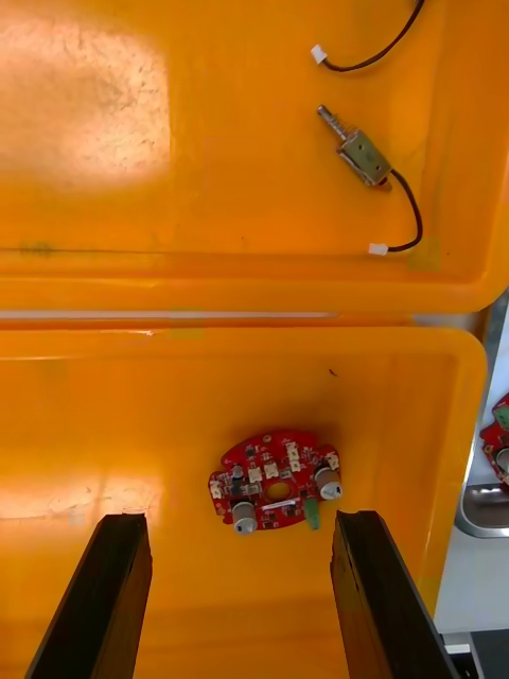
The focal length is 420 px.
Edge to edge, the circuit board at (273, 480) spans 0.087 m.
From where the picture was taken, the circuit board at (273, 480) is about 0.285 m away.
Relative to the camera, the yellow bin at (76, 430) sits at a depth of 0.268 m.
